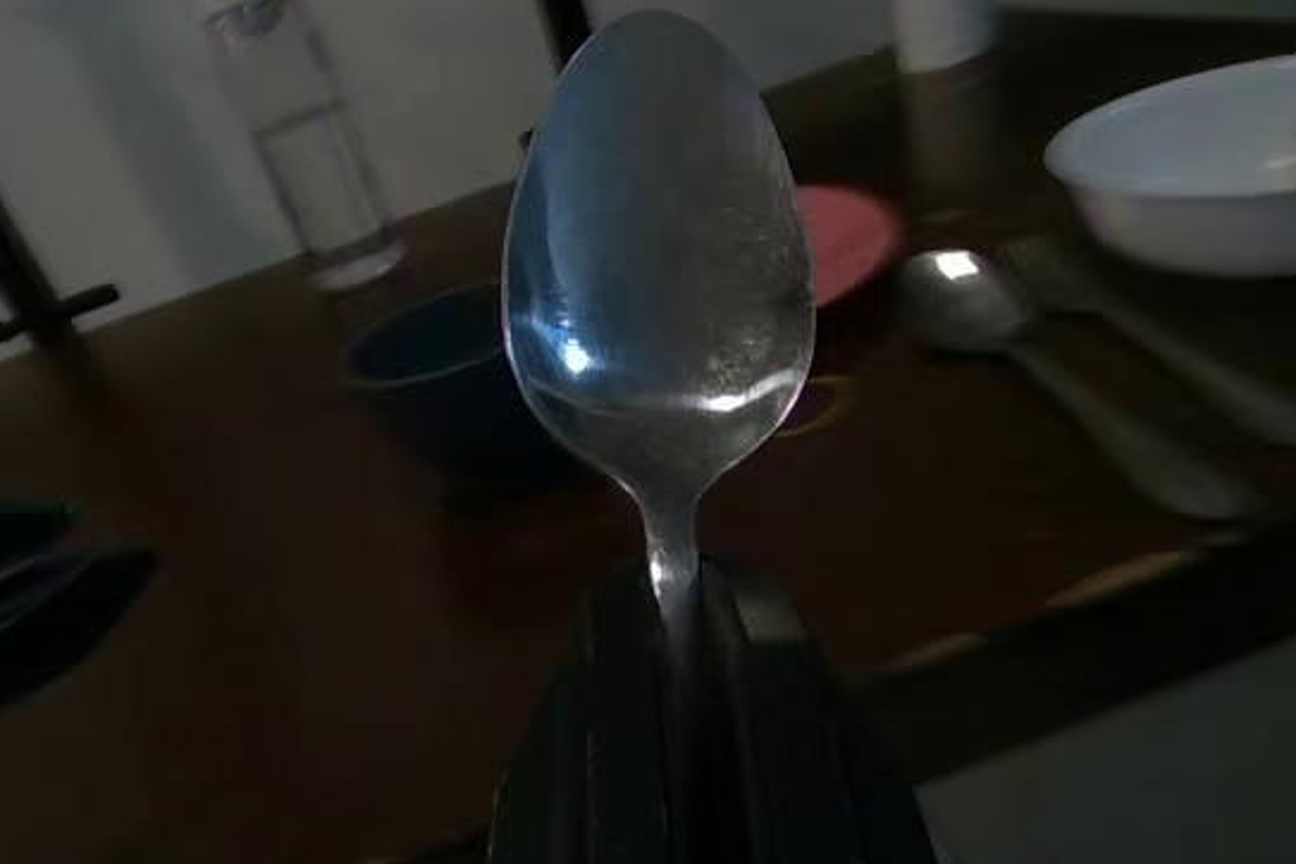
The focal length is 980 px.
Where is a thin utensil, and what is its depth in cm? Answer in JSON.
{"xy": [1270, 414], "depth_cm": 30.4}
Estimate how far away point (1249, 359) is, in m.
0.334
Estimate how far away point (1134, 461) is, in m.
0.302
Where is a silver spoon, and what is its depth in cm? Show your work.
Pixel: (655, 247)
Edges: (507, 341), (812, 341)
Size in the image = 812 - 507 = 305 px
Physical size ≈ 4.1 cm
Distance from the camera = focal length × physical size / size in the image = 980 × 4.1 / 305 = 13.2 cm
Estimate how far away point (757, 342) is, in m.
0.127
